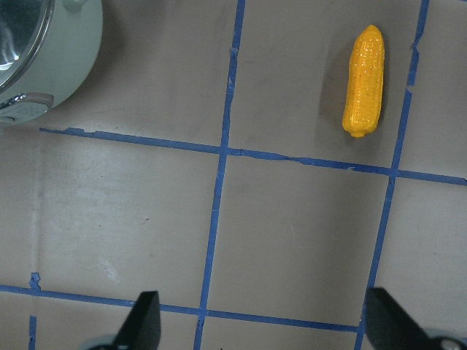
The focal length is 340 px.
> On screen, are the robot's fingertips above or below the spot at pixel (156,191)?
The robot's fingertips appear below the spot at pixel (156,191) in the picture.
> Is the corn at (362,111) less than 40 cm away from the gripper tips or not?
Yes
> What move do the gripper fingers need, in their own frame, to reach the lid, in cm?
It's 26.1 cm to the left, 22.1 cm up and 25.7 cm forward.
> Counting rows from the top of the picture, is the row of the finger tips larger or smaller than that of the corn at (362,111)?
The row number is larger for the finger tips.
